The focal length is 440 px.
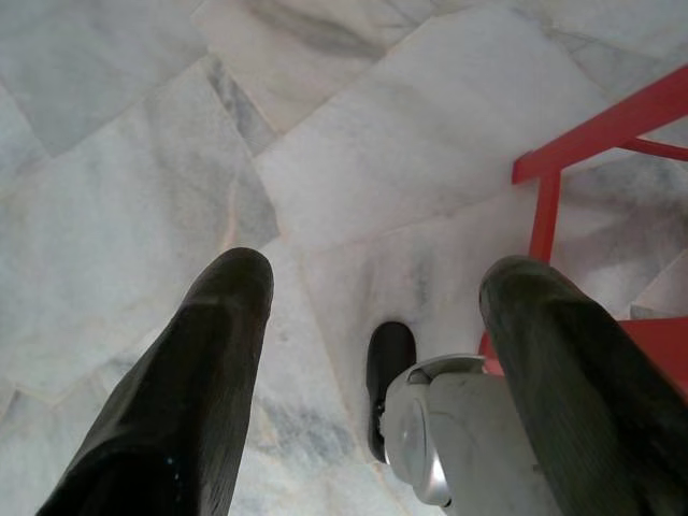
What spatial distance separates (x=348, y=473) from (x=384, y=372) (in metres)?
0.172

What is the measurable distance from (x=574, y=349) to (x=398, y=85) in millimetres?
694

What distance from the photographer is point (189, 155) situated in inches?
27.44

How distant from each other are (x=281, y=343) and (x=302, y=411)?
0.105 meters

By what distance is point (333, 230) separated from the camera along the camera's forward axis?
669mm

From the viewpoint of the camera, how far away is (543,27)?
27.41 inches

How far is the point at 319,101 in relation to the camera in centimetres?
69.5

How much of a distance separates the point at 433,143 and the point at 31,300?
0.687m

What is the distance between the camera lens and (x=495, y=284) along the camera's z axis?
0.096 m

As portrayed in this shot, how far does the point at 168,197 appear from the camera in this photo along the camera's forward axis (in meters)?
0.692

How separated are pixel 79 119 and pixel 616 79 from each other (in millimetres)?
884

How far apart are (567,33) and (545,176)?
0.306 m

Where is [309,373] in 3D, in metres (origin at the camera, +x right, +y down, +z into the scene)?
(-0.053, 0.167, 0.647)

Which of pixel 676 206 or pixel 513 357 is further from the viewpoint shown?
pixel 676 206

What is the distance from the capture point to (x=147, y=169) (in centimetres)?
70.0

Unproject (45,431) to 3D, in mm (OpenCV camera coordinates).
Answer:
(-461, 261, 665)

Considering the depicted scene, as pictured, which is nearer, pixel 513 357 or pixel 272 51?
pixel 513 357

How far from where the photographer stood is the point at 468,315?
25.42 inches

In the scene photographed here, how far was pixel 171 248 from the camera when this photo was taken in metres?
0.683

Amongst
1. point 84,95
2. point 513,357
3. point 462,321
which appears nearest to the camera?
point 513,357

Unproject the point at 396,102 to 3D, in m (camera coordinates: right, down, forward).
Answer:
(0.082, -0.256, 0.689)

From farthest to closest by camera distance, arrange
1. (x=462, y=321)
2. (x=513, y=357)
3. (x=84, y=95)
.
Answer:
(x=84, y=95), (x=462, y=321), (x=513, y=357)
